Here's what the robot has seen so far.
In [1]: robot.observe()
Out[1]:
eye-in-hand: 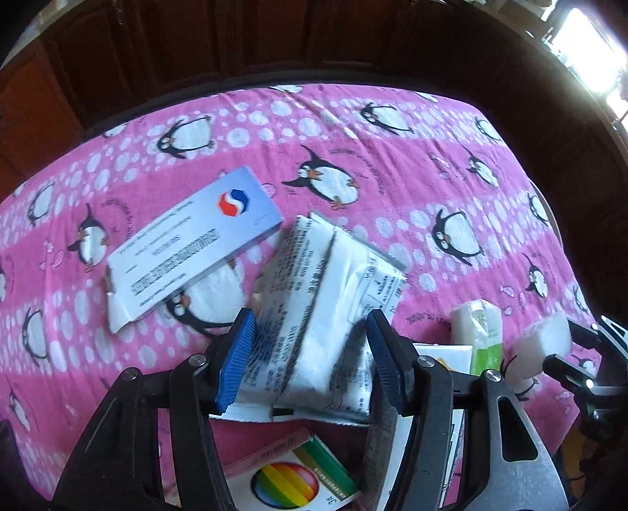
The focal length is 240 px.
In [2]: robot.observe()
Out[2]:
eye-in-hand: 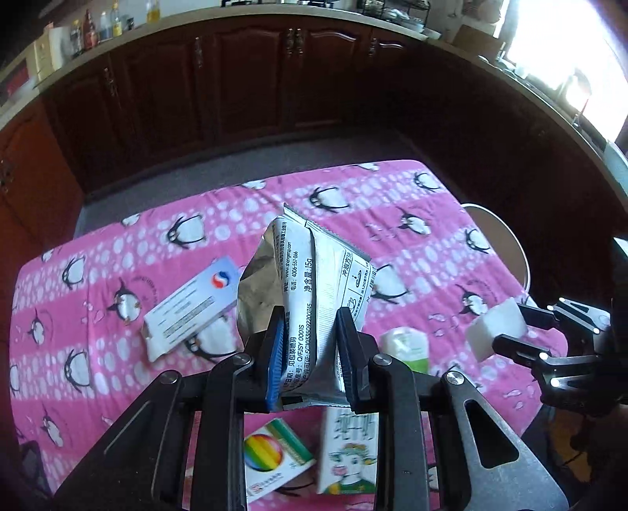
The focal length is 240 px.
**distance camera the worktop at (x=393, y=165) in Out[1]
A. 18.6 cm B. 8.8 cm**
A

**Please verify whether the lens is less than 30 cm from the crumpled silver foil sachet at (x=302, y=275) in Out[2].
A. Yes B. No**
A

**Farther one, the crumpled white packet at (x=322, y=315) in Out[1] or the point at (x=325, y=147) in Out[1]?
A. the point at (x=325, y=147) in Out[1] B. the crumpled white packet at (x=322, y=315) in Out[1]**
A

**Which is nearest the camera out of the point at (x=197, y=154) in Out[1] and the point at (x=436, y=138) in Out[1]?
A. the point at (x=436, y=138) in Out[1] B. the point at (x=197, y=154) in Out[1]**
B

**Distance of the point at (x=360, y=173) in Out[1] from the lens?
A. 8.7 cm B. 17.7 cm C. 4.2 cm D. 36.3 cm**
B

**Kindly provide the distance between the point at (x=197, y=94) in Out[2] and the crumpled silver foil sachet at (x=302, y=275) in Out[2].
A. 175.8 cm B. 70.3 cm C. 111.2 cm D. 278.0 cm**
C

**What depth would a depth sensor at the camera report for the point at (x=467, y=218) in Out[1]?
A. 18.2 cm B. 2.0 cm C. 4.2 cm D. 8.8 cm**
A

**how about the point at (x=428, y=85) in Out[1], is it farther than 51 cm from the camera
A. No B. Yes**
B

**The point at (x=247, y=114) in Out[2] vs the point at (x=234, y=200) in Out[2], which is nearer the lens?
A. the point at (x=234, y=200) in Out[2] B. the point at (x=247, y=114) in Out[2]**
A

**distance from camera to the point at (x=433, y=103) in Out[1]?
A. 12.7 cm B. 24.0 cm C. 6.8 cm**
B

